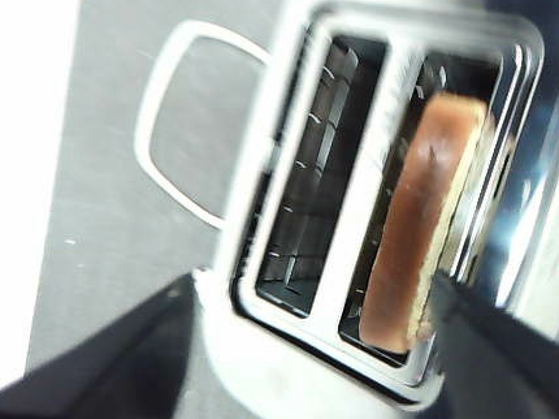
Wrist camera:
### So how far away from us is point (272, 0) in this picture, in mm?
Roughly 543 mm

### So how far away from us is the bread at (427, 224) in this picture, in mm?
Roughly 231 mm

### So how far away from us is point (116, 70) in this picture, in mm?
Roughly 658 mm

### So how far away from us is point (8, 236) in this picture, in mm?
Roughly 674 mm

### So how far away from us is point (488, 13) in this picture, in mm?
Roughly 249 mm

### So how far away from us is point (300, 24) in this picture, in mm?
Roughly 304 mm

